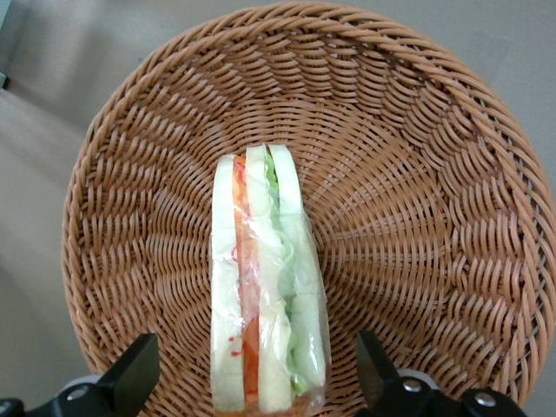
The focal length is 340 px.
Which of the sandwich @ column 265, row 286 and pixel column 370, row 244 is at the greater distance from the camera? pixel column 370, row 244
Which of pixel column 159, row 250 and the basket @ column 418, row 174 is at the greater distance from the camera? pixel column 159, row 250
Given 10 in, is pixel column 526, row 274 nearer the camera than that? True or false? True
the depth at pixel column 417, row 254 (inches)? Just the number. 8.6
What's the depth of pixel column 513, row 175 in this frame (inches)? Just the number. 6.5
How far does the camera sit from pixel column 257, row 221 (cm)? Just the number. 17.6
